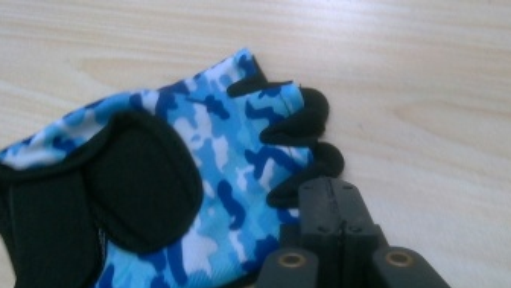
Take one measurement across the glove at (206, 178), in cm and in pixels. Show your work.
Physical span ≈ 11.2 cm
Endpoints: (8, 249), (317, 140)
Span in pixels = √((317 − 8)² + (249 − 140)²) = 328 px
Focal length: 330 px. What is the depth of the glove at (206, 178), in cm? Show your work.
Distance from the camera = focal length × physical span / span in pixels = 330 × 11.2 / 328 = 11.3 cm
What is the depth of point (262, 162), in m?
0.12
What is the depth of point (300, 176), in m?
0.12
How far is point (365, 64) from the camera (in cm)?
14.9
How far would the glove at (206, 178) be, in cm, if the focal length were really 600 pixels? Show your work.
Distance from the camera = focal length × physical span / span in pixels = 600 × 11.2 / 328 = 20.5 cm
